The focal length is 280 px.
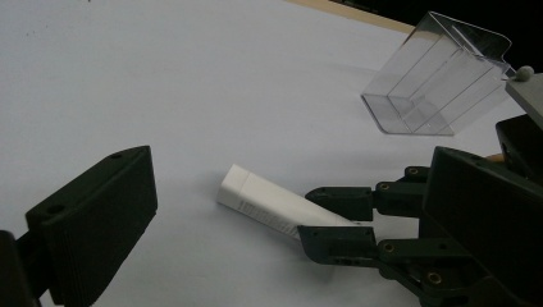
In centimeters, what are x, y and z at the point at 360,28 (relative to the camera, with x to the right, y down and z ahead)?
(13.8, -19.5, 43.0)

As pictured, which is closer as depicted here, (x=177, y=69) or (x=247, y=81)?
(x=177, y=69)

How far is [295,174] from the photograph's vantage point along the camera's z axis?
0.214 meters

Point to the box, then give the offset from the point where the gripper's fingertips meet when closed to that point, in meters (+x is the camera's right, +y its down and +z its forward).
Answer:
(437,83), offset (0.141, -0.066, 0.140)

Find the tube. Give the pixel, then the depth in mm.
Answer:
(269, 206), 166 mm

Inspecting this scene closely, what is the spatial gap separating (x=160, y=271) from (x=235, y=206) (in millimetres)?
53

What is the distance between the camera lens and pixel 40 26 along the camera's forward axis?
20.4cm

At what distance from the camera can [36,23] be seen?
8.03 inches

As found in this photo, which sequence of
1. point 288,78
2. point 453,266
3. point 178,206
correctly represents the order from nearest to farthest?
point 453,266 < point 178,206 < point 288,78

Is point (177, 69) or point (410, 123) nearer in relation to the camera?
point (177, 69)

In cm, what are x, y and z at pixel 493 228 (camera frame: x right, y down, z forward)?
(5.5, 1.9, 6.9)

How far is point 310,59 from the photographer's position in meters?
0.321

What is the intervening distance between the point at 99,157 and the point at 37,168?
0.029 meters

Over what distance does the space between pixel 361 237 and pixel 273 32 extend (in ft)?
0.859

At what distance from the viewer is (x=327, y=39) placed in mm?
367

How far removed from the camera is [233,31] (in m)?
0.295

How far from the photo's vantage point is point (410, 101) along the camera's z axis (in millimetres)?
276

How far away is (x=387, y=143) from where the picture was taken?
0.927 feet

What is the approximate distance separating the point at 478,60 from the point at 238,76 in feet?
0.669
